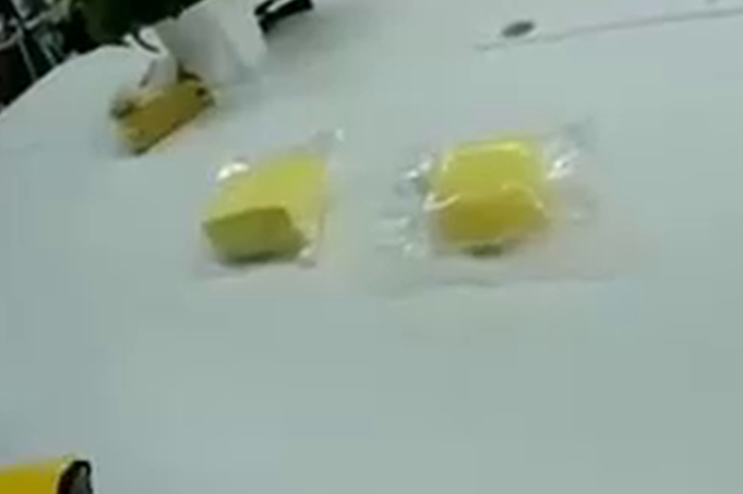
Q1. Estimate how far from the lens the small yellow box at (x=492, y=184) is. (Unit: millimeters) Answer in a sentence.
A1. From where the picture was taken, the small yellow box at (x=492, y=184) is about 396 mm away.

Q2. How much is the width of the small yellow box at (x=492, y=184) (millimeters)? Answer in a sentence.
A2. For the small yellow box at (x=492, y=184), the width is 77 mm.

